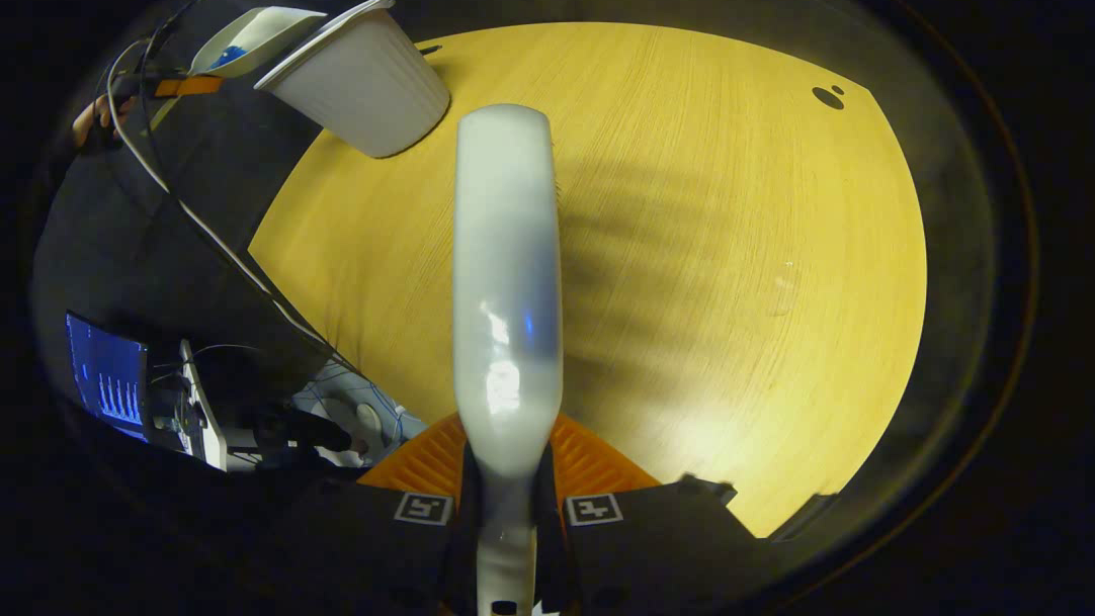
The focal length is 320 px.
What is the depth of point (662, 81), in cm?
29.6
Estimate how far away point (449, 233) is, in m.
0.348
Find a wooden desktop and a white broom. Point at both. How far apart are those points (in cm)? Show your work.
Wooden desktop: at (713, 239), depth: about 23.6 cm
White broom: at (508, 258), depth: about 9.9 cm
Difference in the image plane: about 18.3 cm
Depth difference = 23.6 - 9.9 = 13.7 cm
Distance = sqrt(difference in the image plane^2 + depth difference^2) = sqrt(18.3^2 + 13.7^2) = 22.9 cm
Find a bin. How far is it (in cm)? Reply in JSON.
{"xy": [360, 80], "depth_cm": 28.0}
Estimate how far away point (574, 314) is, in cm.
26.9
